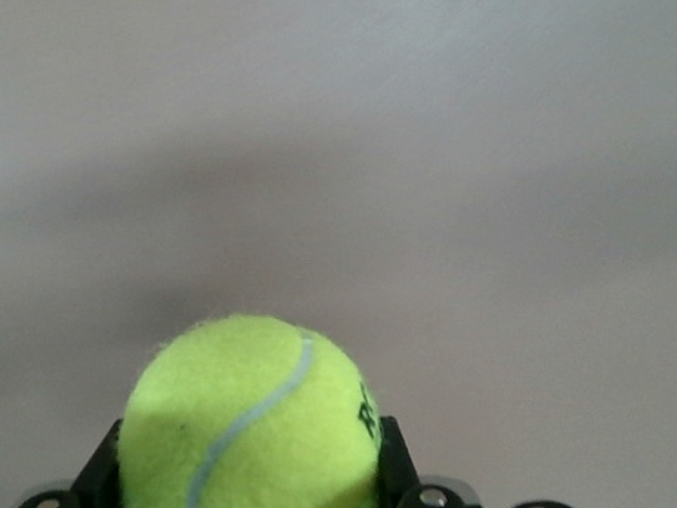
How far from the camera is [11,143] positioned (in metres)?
0.277

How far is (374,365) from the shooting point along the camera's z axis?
0.323m

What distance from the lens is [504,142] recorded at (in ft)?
0.955

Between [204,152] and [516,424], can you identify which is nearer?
[204,152]

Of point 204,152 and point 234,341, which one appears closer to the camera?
point 234,341

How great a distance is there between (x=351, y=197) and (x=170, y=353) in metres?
0.176

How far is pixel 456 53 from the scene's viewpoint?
0.911 ft

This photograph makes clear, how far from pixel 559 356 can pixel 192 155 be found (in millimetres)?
226

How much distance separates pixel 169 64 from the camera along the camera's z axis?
271mm

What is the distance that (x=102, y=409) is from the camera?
32.2 cm

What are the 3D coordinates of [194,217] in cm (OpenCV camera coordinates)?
(-7.5, -1.9, 29.4)

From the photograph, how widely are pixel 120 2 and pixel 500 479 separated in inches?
13.13

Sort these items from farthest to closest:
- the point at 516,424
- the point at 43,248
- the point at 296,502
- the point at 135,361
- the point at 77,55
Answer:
the point at 516,424, the point at 135,361, the point at 43,248, the point at 77,55, the point at 296,502

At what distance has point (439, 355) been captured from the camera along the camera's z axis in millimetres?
323

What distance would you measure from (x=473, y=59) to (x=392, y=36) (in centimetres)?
4.1

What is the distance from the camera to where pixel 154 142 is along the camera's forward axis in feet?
0.924

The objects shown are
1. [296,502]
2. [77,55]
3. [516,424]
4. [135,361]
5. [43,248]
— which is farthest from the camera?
[516,424]

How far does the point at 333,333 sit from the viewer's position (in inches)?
12.45

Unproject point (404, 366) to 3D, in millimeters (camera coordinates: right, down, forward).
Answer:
(36, 63, 324)

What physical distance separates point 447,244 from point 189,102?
0.150 meters

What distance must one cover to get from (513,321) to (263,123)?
0.170 metres

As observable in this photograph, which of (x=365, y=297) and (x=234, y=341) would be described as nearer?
(x=234, y=341)

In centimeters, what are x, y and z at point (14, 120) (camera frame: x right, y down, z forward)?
(-16.4, -6.8, 27.4)
